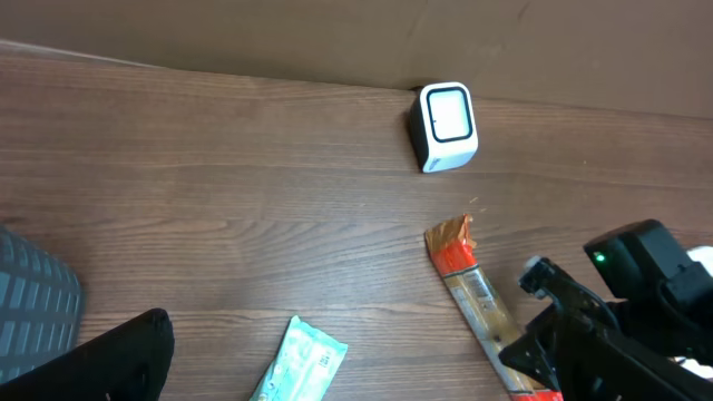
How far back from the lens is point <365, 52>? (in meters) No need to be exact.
0.58
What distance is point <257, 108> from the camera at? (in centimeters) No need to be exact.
59
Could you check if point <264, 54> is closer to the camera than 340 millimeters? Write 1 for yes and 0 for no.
0
